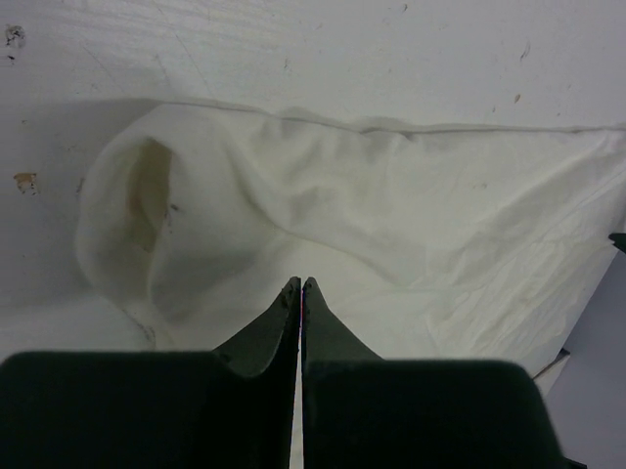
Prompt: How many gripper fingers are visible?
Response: There are two gripper fingers visible.

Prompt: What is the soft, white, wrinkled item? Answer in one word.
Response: Cloth

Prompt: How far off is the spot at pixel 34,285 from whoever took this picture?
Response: 0.122 meters

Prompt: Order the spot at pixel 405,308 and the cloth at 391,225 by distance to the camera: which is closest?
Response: The cloth at 391,225

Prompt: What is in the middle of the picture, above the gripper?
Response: It is a rumpled white cloth.

